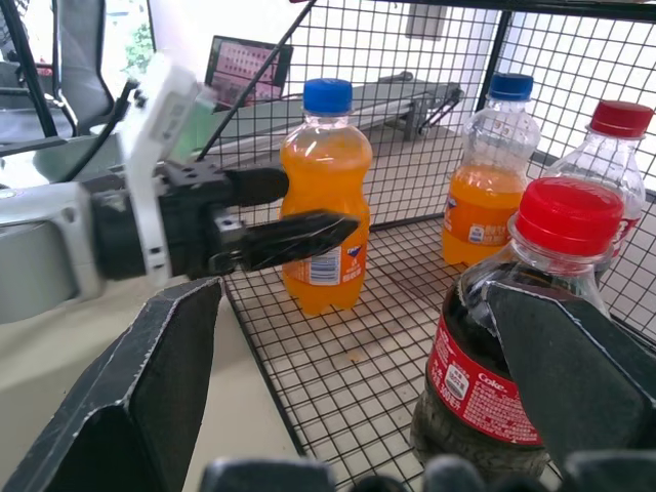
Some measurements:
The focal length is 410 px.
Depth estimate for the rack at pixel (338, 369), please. I'd say 28 cm.
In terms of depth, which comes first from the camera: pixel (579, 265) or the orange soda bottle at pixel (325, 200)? Pixel (579, 265), I think.
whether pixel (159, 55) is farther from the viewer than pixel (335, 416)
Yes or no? No.
